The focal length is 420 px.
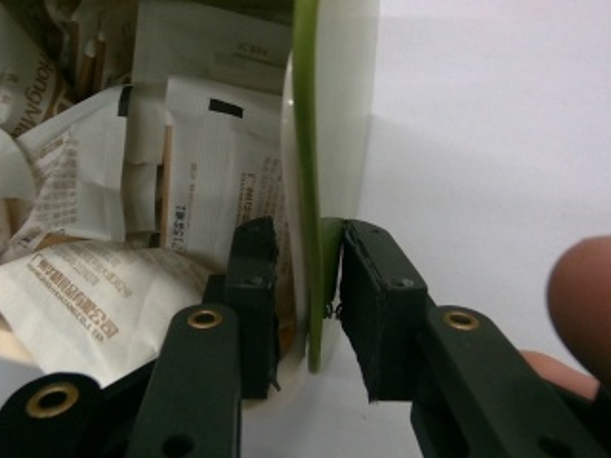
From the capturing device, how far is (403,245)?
16.8 cm

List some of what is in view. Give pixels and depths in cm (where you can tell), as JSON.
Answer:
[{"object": "green box", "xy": [306, 172]}, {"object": "paper packets", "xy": [75, 287], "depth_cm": 9.1}]

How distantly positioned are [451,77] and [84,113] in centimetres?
18.1

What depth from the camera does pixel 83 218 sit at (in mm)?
98

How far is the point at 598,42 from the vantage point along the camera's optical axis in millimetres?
224

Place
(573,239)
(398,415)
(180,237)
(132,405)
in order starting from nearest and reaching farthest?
(132,405)
(180,237)
(398,415)
(573,239)

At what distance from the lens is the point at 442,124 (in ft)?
0.662

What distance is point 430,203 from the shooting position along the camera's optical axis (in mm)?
178

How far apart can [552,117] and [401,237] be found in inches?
3.82

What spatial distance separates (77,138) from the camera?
10.5 centimetres

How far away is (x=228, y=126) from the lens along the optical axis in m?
0.106

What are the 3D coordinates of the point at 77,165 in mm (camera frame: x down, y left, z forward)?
(-16, 59, 102)

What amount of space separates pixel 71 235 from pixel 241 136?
49 millimetres

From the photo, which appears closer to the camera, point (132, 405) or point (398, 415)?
point (132, 405)

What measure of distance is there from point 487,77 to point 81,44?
0.617 ft

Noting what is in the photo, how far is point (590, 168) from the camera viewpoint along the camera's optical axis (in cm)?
18.1

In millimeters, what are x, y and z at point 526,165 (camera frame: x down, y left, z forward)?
(-27, -94, 185)

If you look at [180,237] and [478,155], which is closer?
[180,237]
